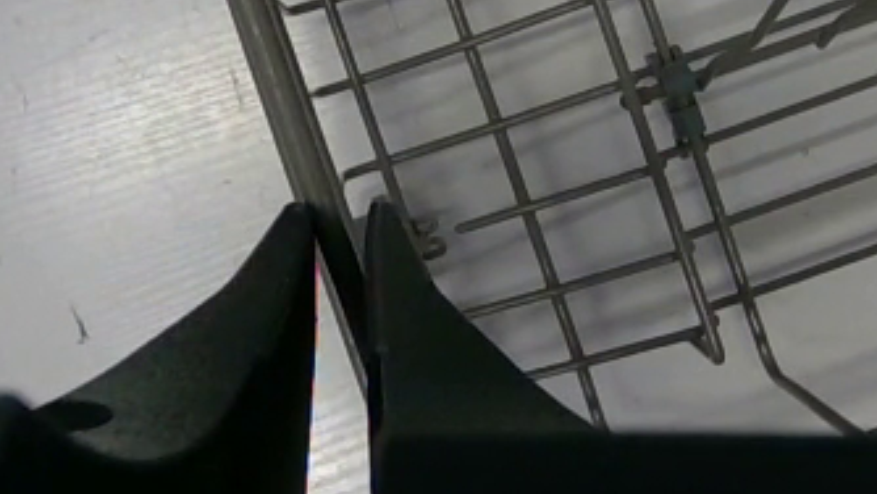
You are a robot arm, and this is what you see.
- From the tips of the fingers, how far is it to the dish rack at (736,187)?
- 27 cm
